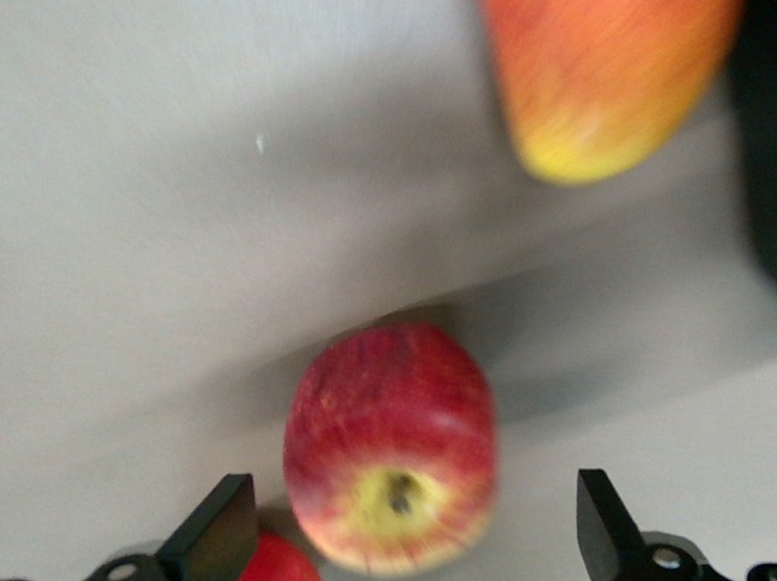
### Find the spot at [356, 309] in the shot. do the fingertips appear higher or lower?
Lower.

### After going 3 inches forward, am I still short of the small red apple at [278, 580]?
Nope.

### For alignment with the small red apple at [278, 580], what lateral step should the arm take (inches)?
2.2 inches left.

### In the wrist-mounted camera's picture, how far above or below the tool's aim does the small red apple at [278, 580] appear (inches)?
2.3 inches down.

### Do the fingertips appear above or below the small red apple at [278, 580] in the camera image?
Above.

